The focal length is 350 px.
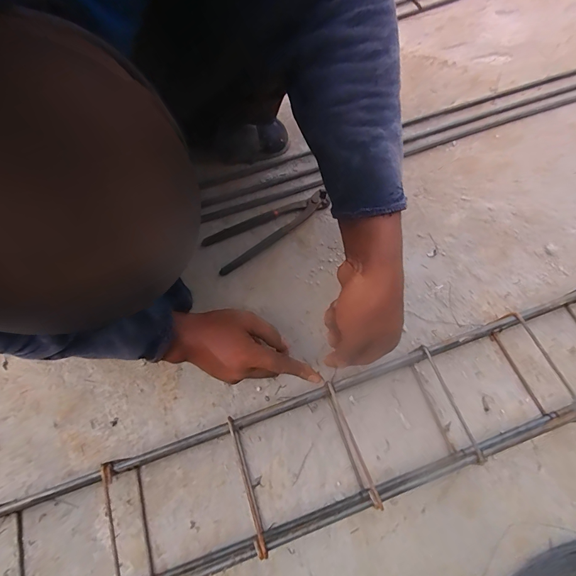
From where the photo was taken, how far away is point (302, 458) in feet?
1.518

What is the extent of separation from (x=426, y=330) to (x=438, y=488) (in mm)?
205

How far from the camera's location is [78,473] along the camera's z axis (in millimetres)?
456

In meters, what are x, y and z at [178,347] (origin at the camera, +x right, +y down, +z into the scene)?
(-0.134, 0.073, 0.433)

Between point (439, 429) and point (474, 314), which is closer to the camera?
point (439, 429)

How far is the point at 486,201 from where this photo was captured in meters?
0.610

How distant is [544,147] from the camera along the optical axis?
0.658 m

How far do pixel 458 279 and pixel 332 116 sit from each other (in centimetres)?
36.4

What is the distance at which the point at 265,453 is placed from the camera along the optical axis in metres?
0.466

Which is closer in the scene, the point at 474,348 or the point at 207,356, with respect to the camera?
the point at 207,356

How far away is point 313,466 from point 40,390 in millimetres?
397

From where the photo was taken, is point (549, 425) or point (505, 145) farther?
point (505, 145)

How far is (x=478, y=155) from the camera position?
0.658m

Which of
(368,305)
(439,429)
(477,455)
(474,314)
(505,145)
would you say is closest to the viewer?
(368,305)

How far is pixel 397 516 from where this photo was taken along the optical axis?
0.432 m

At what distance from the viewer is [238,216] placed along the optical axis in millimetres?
610

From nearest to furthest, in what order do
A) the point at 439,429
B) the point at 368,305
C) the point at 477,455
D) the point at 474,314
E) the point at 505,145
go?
1. the point at 368,305
2. the point at 477,455
3. the point at 439,429
4. the point at 474,314
5. the point at 505,145

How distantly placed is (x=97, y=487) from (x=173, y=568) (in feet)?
0.449

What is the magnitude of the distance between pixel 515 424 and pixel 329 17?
0.516 meters

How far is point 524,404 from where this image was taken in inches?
18.93

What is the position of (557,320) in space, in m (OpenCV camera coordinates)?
(0.399, 0.048, 0.524)

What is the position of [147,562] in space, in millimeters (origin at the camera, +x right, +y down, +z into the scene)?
(-166, 325, 418)
